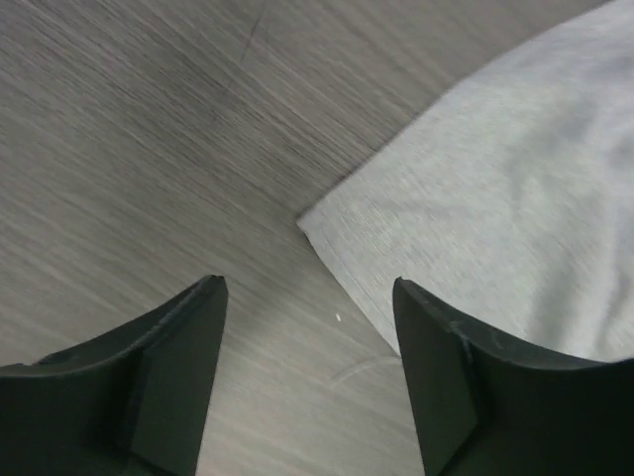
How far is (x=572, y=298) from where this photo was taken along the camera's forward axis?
277mm

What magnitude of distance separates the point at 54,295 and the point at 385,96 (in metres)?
0.206

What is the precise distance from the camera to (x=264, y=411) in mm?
225

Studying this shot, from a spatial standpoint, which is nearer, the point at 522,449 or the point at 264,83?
the point at 522,449

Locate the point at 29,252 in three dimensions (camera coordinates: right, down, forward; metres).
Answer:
(-0.140, 0.006, 0.187)

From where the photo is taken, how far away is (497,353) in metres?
0.076

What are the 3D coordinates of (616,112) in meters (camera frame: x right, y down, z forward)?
(0.210, -0.090, 0.271)

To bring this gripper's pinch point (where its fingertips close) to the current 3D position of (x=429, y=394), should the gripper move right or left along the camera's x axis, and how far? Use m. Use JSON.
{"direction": "right", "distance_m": 0.033}

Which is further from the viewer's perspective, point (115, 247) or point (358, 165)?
point (358, 165)

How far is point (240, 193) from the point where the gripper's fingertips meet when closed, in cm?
8.4

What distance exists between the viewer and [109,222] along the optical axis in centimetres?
19.5

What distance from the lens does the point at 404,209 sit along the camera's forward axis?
0.236m

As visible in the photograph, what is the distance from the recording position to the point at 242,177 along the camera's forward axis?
0.210 m

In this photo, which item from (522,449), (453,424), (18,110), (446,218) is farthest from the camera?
(446,218)

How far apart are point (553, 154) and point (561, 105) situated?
3.3 cm

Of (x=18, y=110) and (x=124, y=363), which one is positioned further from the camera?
(x=18, y=110)

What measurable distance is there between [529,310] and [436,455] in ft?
0.676

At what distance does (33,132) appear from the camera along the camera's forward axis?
18.3 centimetres

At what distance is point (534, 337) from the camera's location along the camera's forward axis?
10.67 inches

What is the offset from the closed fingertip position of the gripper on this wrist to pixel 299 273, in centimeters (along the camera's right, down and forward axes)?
(-0.7, 0.1, 7.4)

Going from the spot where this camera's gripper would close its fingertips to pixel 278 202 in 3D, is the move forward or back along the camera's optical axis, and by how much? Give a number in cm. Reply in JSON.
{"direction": "forward", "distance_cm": 6.7}

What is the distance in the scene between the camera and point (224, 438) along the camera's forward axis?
0.724ft

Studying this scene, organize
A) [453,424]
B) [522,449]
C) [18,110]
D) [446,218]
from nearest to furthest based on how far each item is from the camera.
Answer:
[522,449] → [453,424] → [18,110] → [446,218]

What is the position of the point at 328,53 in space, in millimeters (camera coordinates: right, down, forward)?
(6, -104, 215)

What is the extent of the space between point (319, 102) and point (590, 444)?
0.199 meters

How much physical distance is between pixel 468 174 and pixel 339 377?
150mm

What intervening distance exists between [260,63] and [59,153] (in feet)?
0.358
